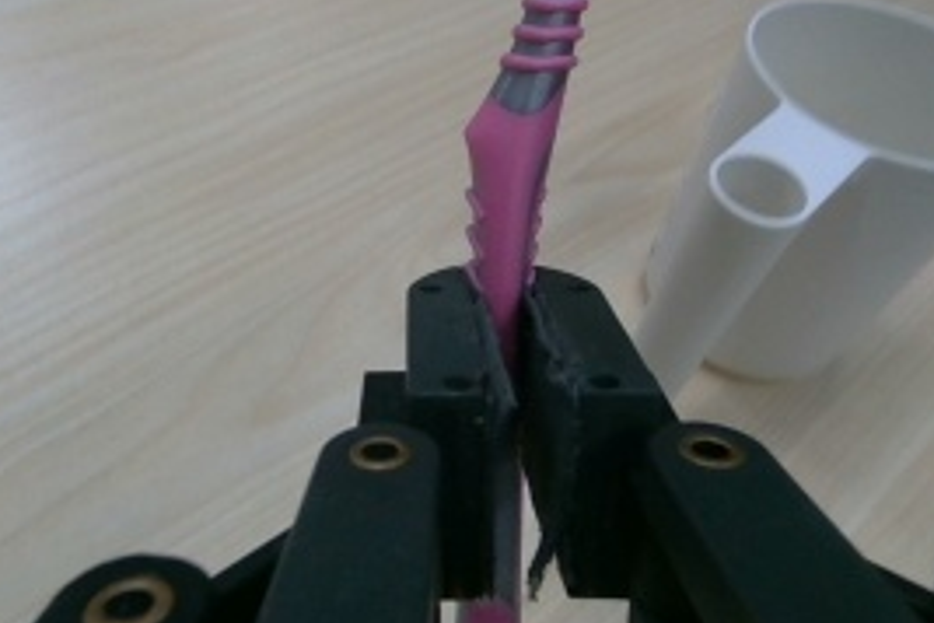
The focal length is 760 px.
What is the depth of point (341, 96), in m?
0.319
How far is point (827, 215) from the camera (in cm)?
18.9
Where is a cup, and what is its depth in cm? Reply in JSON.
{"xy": [876, 124], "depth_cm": 23.6}
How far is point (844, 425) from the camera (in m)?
0.242
